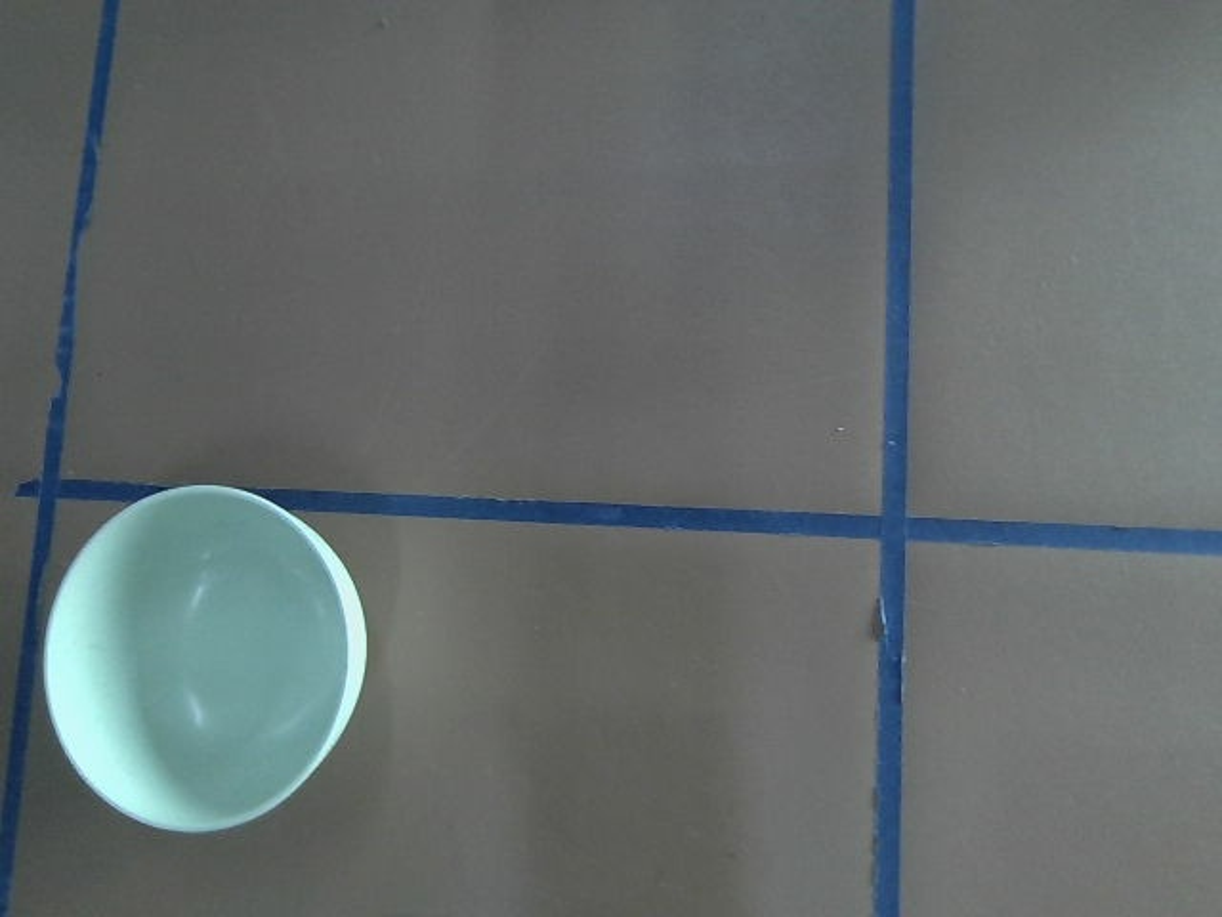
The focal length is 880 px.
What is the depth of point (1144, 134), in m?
0.374
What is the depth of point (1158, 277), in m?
0.367
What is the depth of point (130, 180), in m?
0.447
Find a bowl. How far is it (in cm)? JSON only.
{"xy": [205, 660], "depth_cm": 40.5}
